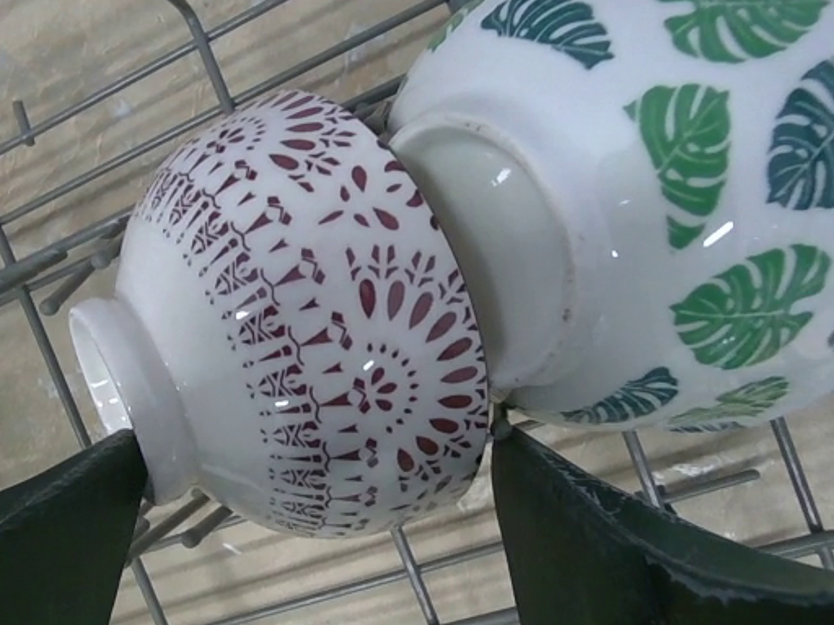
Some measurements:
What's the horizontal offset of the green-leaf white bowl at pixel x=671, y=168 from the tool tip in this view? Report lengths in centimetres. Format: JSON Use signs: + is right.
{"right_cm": 5.5}
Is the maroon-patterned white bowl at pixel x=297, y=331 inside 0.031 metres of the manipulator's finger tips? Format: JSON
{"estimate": false}
